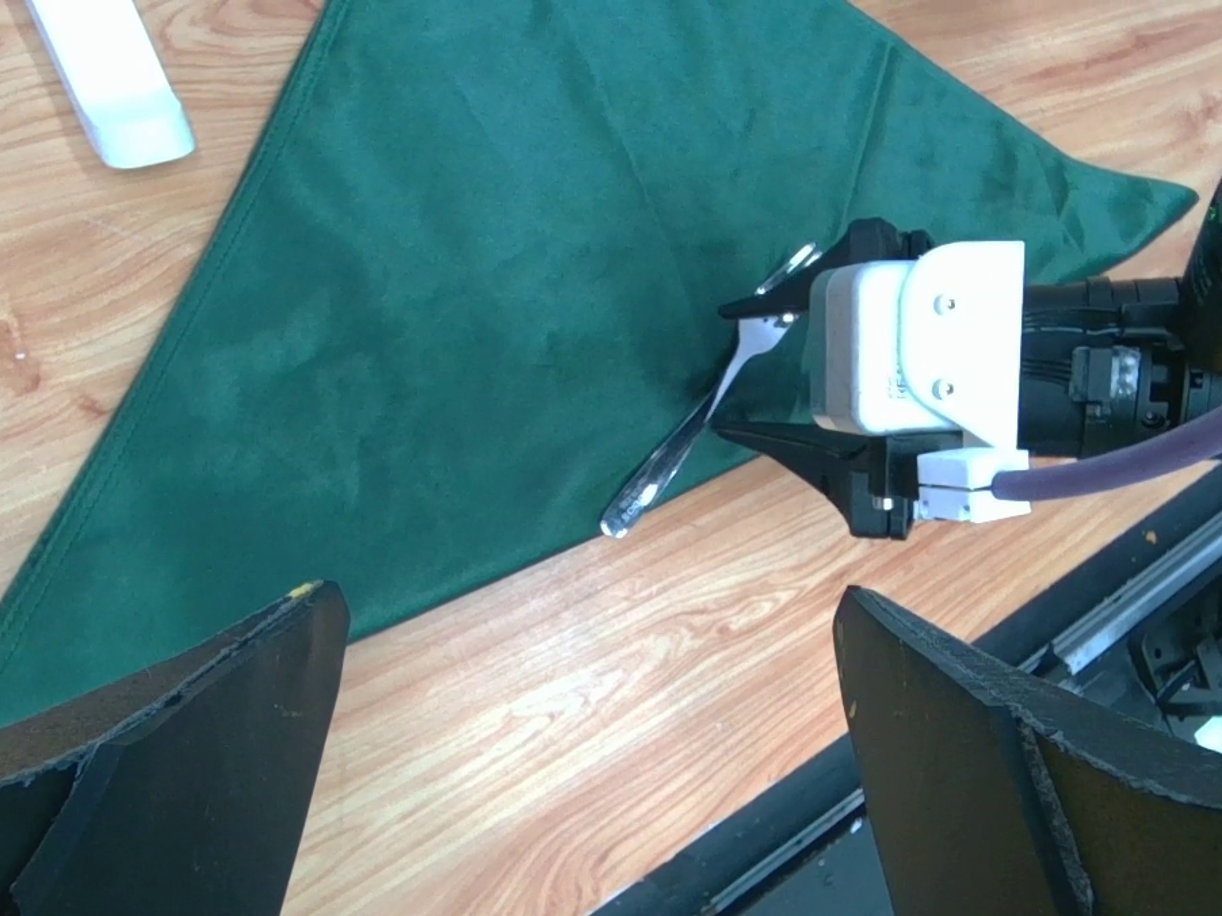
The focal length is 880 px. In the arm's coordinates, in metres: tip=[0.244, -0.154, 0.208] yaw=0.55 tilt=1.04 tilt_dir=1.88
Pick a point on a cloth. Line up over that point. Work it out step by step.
Cloth: at (542, 171)
Spot straight below the gripper: (390, 600)
Gap right in the image ≈ 0.055 m
Gap up in the image ≈ 0.179 m
Image right, in the arm's axes = (cos(yaw), sin(yaw)) = (cos(0.55), sin(0.55)) = (0.853, 0.523)
Image up, in the arm's axes = (-sin(yaw), cos(yaw)) = (-0.523, 0.853)
Move = gap right × image right + gap up × image up = 0.055 × (0.853, 0.523) + 0.179 × (-0.523, 0.853) = (-0.047, 0.181) m
Target = tip + move = (0.244, -0.154) + (-0.047, 0.181) = (0.197, 0.027) m
Distance to move = √((-0.047)² + 0.181²) = 0.187 m
Already lined up (within 0.02 m)? 0.187 ≥ 0.02, so no
